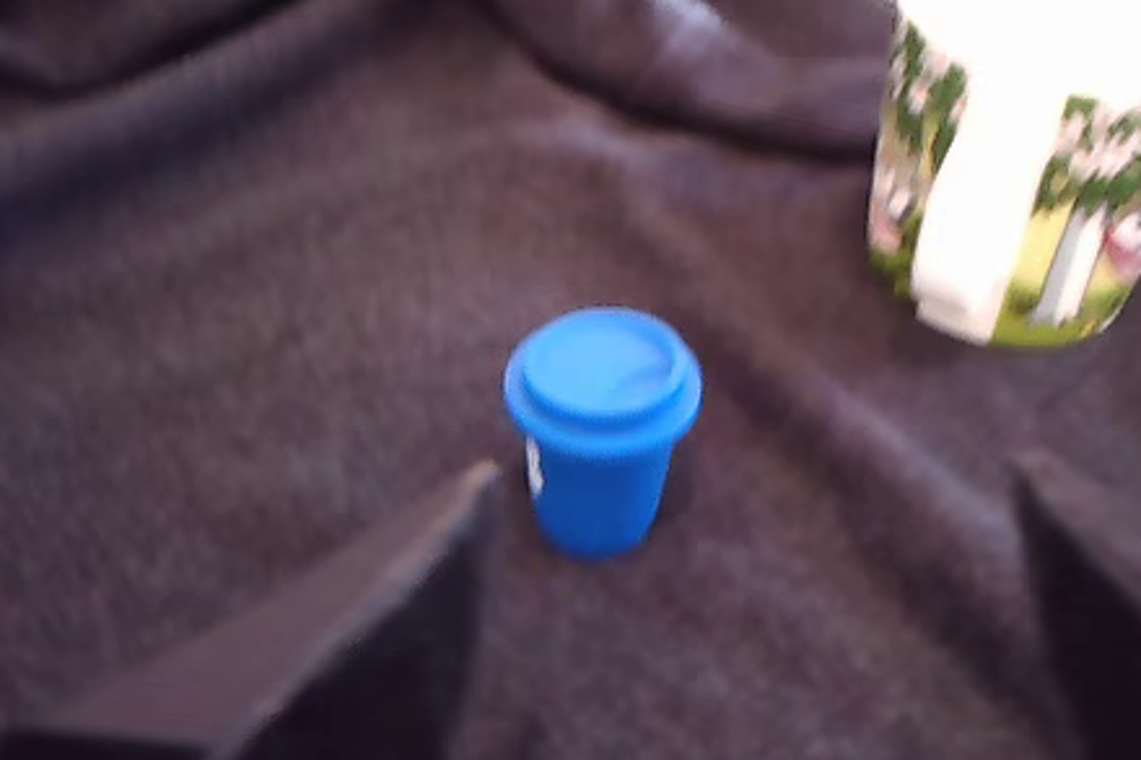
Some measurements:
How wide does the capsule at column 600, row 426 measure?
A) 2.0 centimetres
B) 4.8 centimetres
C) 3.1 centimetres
C)
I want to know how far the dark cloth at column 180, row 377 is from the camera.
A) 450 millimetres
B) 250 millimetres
B)
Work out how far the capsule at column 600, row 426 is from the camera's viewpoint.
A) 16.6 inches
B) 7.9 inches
B)
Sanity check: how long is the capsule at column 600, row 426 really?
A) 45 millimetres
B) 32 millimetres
A)
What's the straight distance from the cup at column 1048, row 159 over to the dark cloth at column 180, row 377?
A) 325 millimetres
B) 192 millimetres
B)
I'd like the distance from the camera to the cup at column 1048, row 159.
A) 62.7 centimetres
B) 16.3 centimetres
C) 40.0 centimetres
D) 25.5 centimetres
D)
